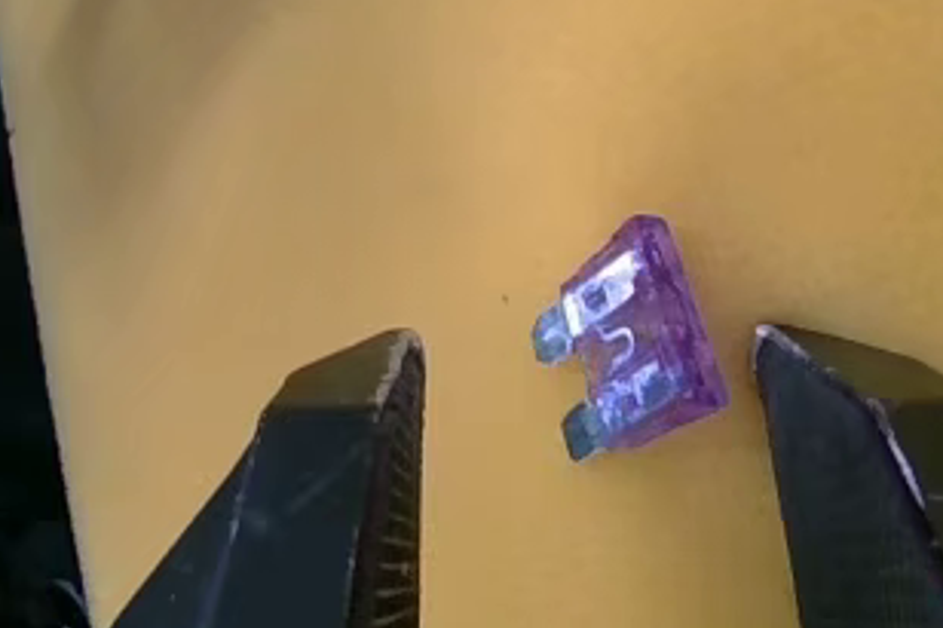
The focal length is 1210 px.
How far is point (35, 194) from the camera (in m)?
0.246
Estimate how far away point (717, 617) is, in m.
0.100
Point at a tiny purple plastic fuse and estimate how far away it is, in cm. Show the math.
Pixel: (632, 378)
Edges: (594, 260), (655, 439)
Span in the image = √((655 − 594)² + (439 − 260)²) = 189 px
Physical span ≈ 1.7 cm
Depth = focal length × physical span / span in the image = 1210 × 1.7 / 189 = 10.9 cm
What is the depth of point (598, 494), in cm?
11.4
